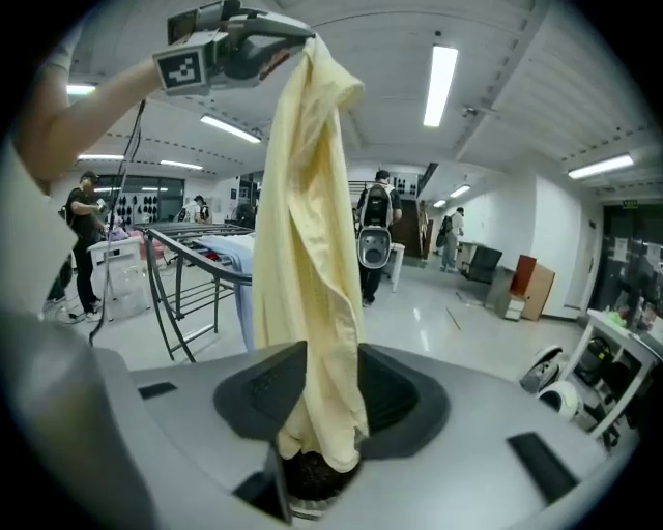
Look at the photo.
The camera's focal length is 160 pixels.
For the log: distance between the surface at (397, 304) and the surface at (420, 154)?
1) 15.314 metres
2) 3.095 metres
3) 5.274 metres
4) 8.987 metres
2
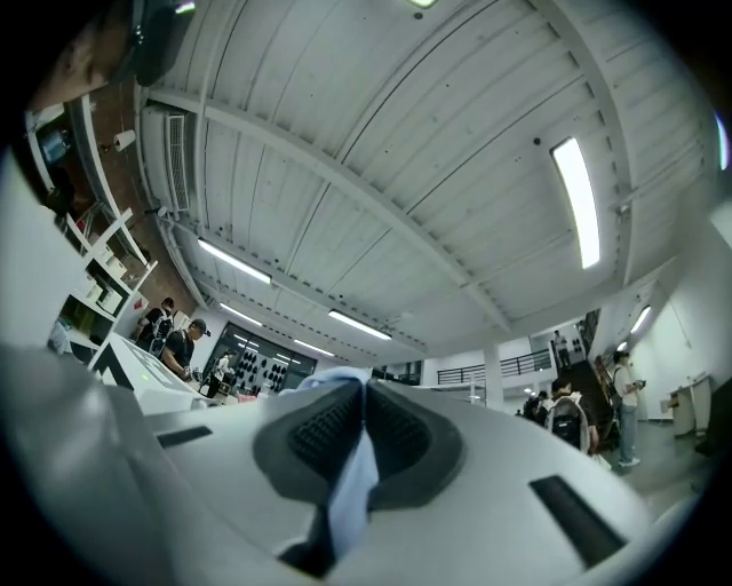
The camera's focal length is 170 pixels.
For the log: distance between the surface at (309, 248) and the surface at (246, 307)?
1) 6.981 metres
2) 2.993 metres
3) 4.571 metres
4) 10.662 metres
2
